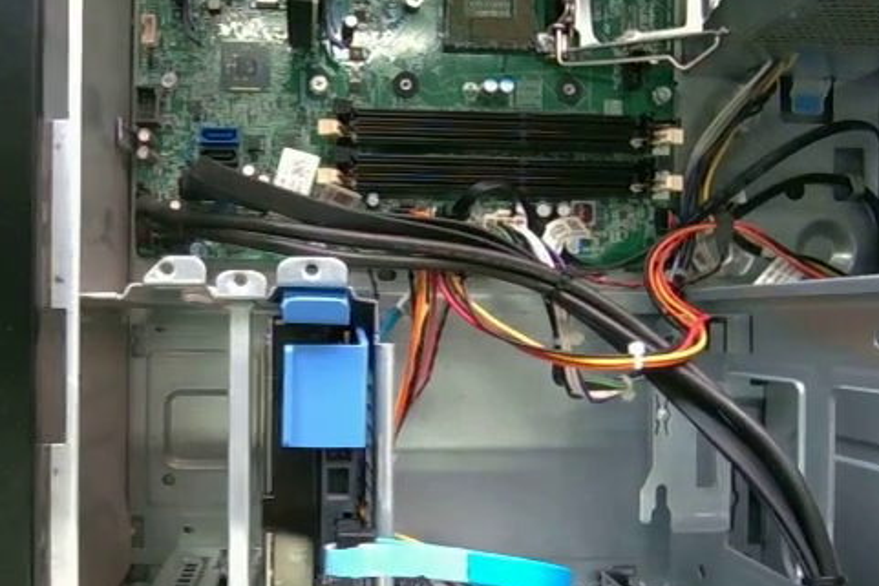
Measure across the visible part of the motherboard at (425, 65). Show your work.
Actual size: about 24.4 cm
Edges: (137, 56), (674, 73)
Size in the image = sqrt((674 - 137)^2 + (73 - 56)^2) = 537 px
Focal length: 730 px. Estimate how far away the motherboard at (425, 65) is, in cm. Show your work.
Distance from the camera = focal length * actual size / size in the image = 730 * 24.4 / 537 = 33.2 cm
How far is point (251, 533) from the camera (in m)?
0.19
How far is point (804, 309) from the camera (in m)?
0.25
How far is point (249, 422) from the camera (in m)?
0.18
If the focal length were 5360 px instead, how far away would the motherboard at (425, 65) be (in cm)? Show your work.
Distance from the camera = focal length * actual size / size in the image = 5360 * 24.4 / 537 = 243.5 cm
